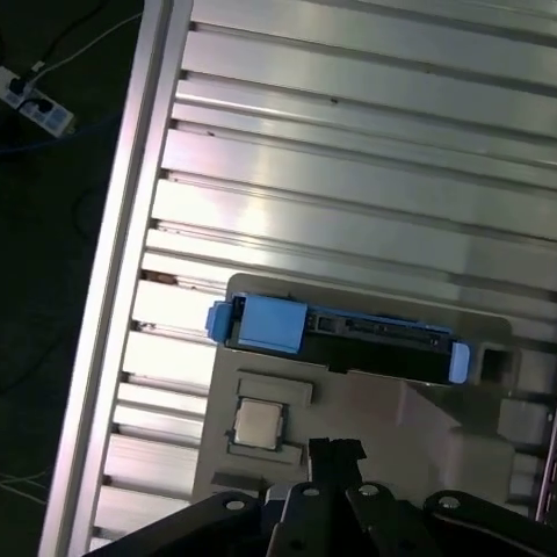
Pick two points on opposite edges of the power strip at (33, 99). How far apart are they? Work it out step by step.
Actual span ≈ 7.5 cm
Endpoints: (23, 115), (40, 91)
Span in pixels = √((40 − 23)² + (115 − 91)²) = 29 px
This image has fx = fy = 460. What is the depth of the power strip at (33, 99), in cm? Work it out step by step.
Distance from the camera = focal length × actual span / span in pixels = 460 × 7.5 / 29 = 119.0 cm
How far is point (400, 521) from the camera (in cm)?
9.8
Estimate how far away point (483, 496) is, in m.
0.21
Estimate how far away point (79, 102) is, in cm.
120.1
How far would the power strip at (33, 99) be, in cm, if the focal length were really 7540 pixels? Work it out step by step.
Distance from the camera = focal length × actual span / span in pixels = 7540 × 7.5 / 29 = 1950.0 cm
